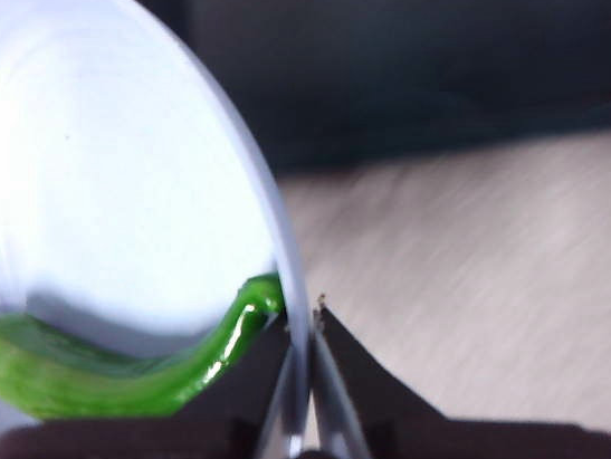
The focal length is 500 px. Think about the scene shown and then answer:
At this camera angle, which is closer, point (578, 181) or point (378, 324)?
point (578, 181)

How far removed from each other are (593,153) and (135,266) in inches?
6.75

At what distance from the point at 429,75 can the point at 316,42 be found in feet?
0.203

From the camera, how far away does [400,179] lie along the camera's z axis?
0.761ft

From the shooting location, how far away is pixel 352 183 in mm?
246

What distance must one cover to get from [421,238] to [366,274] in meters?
0.034

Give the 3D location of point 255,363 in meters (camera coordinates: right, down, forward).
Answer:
(-0.010, 0.026, 0.098)

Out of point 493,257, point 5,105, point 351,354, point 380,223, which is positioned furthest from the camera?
point 380,223

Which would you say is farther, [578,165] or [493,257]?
[493,257]

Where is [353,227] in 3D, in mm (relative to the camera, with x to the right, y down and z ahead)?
(24, -1, 248)

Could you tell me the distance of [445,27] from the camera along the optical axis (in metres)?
0.212

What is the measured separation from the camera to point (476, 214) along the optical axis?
0.215 m

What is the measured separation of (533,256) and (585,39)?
83 millimetres

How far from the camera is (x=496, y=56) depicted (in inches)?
7.95

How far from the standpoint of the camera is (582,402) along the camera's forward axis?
19.9cm

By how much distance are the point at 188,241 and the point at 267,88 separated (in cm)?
13.6

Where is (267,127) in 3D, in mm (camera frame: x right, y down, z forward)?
(-20, -54, 268)

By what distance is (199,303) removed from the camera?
6.28 inches

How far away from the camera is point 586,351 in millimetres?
196

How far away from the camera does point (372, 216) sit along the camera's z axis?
0.242 m

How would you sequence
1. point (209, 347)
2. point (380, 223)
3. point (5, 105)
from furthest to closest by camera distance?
1. point (380, 223)
2. point (5, 105)
3. point (209, 347)

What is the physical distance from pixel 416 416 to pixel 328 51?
0.657ft

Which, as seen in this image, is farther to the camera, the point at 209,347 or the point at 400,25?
the point at 400,25
